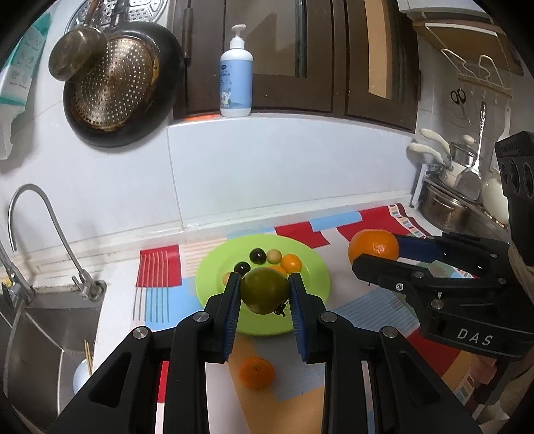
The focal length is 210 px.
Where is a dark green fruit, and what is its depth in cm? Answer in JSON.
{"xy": [264, 288], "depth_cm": 10.4}
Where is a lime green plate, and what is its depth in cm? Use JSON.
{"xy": [221, 261], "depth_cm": 35.6}
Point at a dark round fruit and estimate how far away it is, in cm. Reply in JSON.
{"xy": [258, 256], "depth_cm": 35.6}
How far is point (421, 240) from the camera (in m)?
0.125
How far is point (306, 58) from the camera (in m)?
0.340
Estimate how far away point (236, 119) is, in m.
0.320
